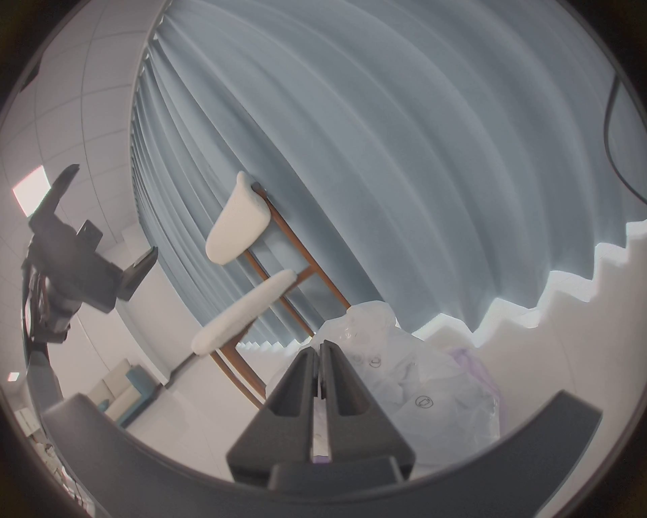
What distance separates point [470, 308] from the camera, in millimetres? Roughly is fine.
346 millimetres
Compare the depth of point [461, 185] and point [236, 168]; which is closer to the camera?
point [461, 185]
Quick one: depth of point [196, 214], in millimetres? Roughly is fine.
822 millimetres
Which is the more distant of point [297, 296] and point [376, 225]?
point [297, 296]
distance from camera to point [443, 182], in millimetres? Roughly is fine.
321 millimetres
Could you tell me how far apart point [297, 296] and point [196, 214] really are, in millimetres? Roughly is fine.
719 millimetres
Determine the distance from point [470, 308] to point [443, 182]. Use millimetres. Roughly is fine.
313 millimetres
